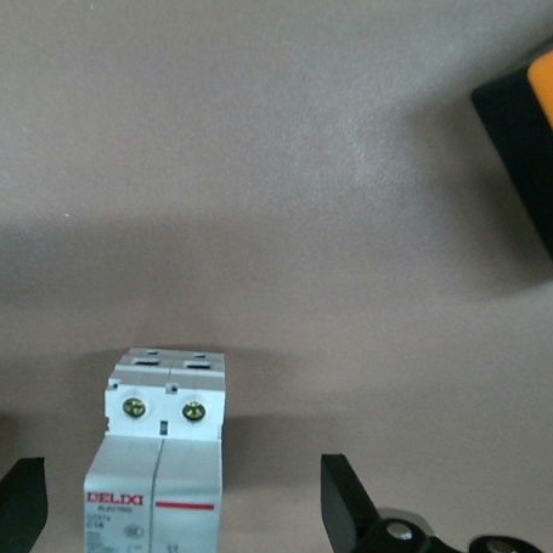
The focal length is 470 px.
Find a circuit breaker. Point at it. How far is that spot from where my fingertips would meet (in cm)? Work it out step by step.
Where the fingertips would meet: pixel (183, 464), depth ~ 16.4 cm
Circuit breaker: pixel (156, 487), depth ~ 12.2 cm
Forward = object depth - fingertip depth = 12.2 - 16.4 = -4.2 cm
Right of the fingertips ~ -0.4 cm
Down from the fingertips ~ -0.9 cm
Straight-line distance = sqrt(forward**2 + right**2 + down**2) = sqrt((-4.2)**2 + (-0.4)**2 + (-0.9)**2) = 4.3 cm
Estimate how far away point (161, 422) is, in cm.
14.1
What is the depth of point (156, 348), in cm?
18.0
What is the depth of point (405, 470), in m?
0.188
